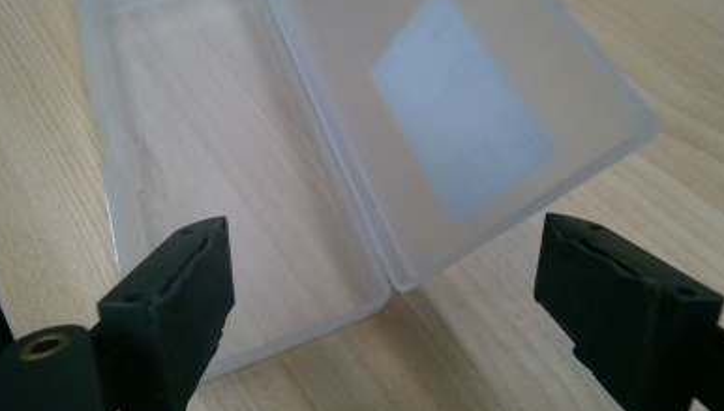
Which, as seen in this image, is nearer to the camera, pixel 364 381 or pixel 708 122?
pixel 364 381

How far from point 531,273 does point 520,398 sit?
0.130ft

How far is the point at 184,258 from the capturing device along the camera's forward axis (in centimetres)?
7.4

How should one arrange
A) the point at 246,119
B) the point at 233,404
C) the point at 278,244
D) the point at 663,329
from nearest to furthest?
1. the point at 663,329
2. the point at 233,404
3. the point at 278,244
4. the point at 246,119

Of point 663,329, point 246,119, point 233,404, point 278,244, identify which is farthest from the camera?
point 246,119

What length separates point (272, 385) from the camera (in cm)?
12.0

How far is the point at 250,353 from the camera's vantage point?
124 mm

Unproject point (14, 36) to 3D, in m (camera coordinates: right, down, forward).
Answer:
(-0.153, -0.074, 0.174)

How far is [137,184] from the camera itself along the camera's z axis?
0.146 metres

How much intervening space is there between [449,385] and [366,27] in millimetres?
148

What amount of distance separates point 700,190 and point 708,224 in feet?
0.044

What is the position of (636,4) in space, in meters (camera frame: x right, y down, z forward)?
(0.127, -0.093, 0.191)

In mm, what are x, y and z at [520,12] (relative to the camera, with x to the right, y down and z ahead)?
(72, -88, 187)

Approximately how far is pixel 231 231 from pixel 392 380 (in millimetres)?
72

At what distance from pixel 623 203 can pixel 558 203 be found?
24mm

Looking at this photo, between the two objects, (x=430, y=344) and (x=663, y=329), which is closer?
(x=663, y=329)

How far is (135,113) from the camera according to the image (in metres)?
0.159

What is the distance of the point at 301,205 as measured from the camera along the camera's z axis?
14.5cm

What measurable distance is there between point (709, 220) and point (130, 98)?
223 millimetres

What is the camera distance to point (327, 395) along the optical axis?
120 millimetres

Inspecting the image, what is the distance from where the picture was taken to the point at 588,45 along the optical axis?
18.0 centimetres

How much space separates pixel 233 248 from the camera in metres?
0.137
